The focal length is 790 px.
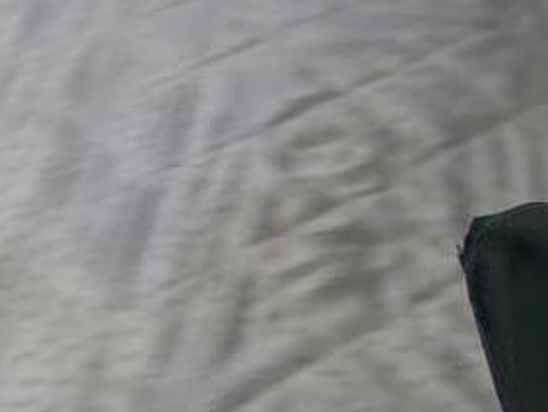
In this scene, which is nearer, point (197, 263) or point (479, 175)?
point (197, 263)

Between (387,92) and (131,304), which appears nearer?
(131,304)

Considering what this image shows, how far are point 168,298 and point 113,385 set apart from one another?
0.07m

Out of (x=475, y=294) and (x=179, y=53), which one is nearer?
(x=475, y=294)

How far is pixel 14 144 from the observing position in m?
0.59

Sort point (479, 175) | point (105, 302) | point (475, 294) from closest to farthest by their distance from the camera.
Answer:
point (475, 294) → point (105, 302) → point (479, 175)

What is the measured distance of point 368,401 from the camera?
47.3 centimetres

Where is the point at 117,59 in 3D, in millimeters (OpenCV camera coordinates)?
(-137, -128, 681)

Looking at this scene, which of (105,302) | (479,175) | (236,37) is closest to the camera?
(105,302)

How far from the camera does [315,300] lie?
1.707 feet

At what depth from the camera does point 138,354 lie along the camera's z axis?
474 millimetres

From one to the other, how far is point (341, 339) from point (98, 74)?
1.033 ft

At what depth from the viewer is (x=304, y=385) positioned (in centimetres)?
47.5

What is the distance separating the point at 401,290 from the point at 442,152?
0.482 feet

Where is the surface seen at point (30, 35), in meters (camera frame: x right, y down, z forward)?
(-0.221, -0.155, 0.696)

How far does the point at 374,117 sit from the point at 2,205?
0.30 metres

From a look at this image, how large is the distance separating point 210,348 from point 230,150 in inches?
7.20

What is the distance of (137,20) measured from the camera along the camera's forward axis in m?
0.73

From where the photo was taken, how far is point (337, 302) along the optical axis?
0.52 metres

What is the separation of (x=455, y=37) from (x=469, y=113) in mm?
109

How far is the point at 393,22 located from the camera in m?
0.76

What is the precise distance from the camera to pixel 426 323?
518 millimetres

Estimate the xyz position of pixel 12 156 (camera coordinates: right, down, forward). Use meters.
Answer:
(-0.199, -0.038, 0.583)
